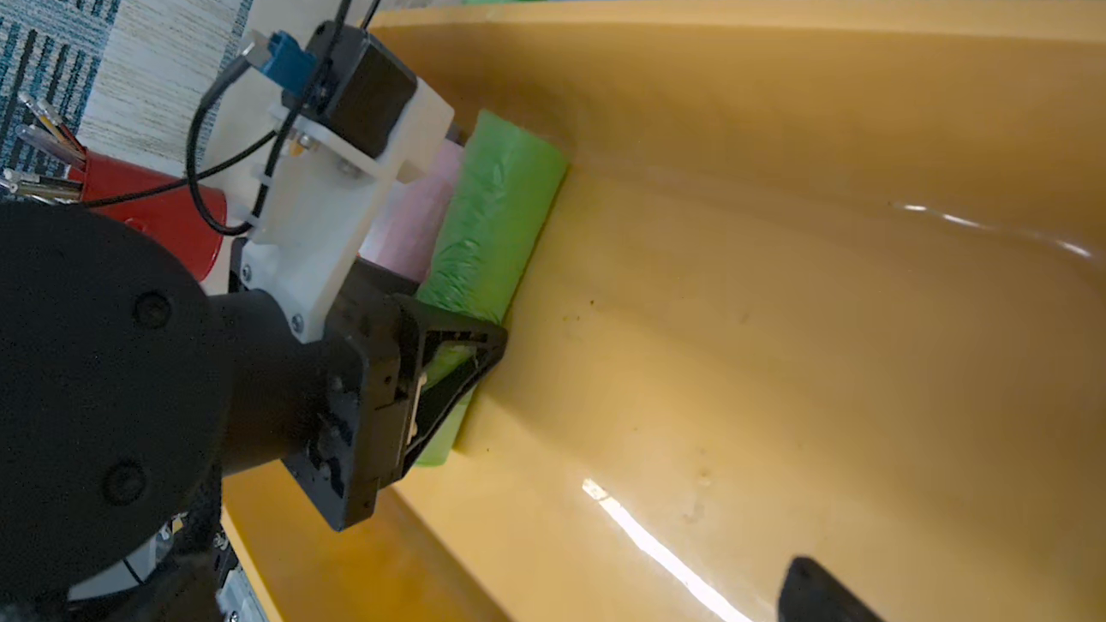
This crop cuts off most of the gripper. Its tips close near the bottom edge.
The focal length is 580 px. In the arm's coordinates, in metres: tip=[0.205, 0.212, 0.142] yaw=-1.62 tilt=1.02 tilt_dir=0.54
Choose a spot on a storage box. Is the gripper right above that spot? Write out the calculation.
Storage box: at (843, 287)
Going straight down, the gripper lands at: (769, 536)
Error right in the image ≈ 0.033 m
Error up in the image ≈ 0.071 m
Image right, in the arm's axes = (cos(yaw), sin(yaw)) = (cos(-1.62), sin(-1.62)) = (-0.049, -0.999)
Image up, in the arm's axes = (-sin(yaw), cos(yaw)) = (0.999, -0.049)
Move = error right * image right + error up * image up = 0.033 * (-0.049, -0.999) + 0.071 * (0.999, -0.049) = (0.069, -0.036) m
Goal = tip + move = (0.205, 0.212) + (0.069, -0.036) = (0.274, 0.176) m
Length of the move = sqrt(0.069^2 + (-0.036)^2) = 0.078 m
Lined up (within 0.02 m)? 0.078 >= 0.02, so no
